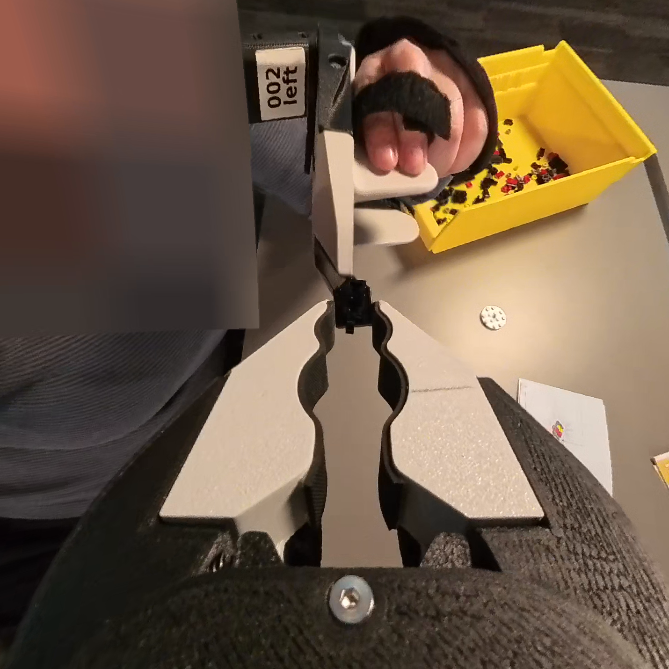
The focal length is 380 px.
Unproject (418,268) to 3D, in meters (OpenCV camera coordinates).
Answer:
(0.114, -0.086, 0.487)

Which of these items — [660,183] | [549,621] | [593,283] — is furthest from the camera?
[660,183]

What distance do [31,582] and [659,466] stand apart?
72.0 centimetres

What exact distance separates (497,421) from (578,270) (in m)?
0.521

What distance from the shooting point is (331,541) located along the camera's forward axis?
1.220 feet

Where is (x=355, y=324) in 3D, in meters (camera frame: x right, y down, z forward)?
(0.009, -0.004, 0.150)

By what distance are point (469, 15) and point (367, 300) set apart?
2469mm

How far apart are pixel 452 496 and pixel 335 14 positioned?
238.7cm

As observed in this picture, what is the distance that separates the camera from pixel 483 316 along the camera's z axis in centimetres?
46.4

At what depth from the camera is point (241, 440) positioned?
0.079 metres

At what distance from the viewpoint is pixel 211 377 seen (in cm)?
46.8

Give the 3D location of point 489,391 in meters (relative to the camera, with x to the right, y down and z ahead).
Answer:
(0.038, 0.014, 0.089)

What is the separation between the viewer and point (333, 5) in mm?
1871

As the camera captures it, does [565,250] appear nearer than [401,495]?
No

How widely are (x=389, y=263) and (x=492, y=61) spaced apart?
0.302 meters

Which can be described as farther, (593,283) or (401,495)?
(593,283)

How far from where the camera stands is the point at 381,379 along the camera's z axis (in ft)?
0.363

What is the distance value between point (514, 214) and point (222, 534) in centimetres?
50.7

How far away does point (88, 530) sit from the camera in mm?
65

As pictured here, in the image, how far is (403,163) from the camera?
17.6 centimetres

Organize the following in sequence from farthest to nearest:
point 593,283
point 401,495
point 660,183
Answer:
point 660,183 > point 593,283 > point 401,495

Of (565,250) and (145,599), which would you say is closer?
(145,599)

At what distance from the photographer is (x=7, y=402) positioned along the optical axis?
0.320 m
